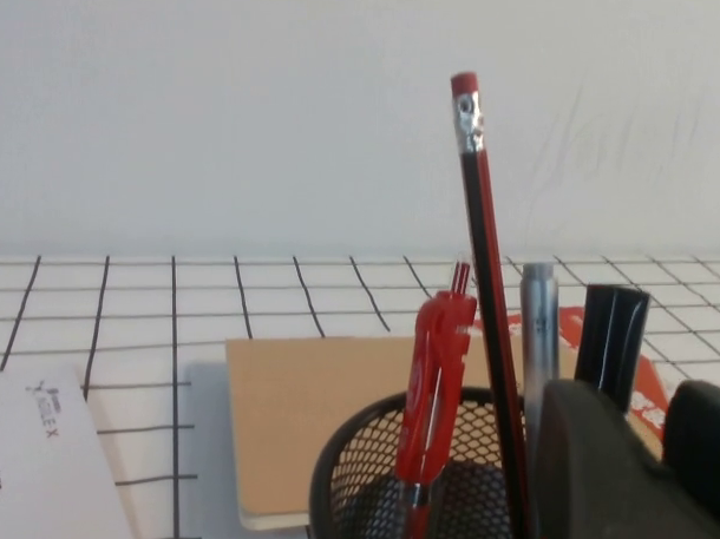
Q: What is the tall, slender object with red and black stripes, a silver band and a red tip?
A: A pencil with an eraser
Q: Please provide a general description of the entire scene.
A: A black mesh holder containing a red pen, a red and black pencil, and other slender items stands on a white surface with a black grid pattern. Behind it lies a tan, book-like object, and a white item with dark printing rests to the left. A plain, pale wall fills the background.
Q: How far from the camera would you say the red clip pen at (440, 369) is?
A: ~7.5 inches
Q: Not the pixel distance, the real one: how far is the point at (612, 334) from the silver pen at (537, 334)?
A: ~0.8 inches
Q: The silver pen at (537, 334) — depth?
A: ~7.6 inches
Q: the spot at pixel (379, 261) vs the red pencil at (482, 287), which is further away
A: the spot at pixel (379, 261)
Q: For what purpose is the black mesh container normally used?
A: Holding writing instruments
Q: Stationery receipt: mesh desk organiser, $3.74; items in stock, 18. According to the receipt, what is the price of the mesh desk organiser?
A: The mesh desk organiser costs $3.74.
